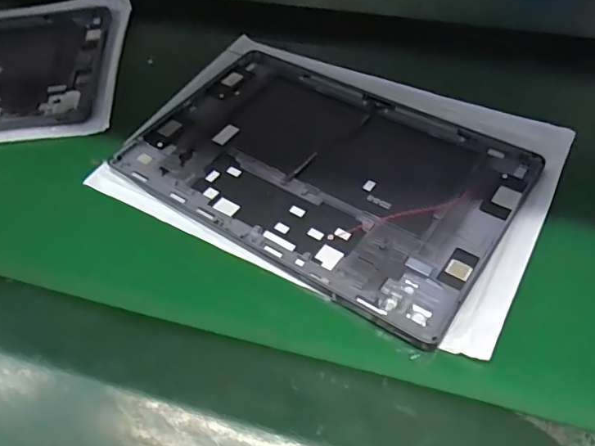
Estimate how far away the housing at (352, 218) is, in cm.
33.7
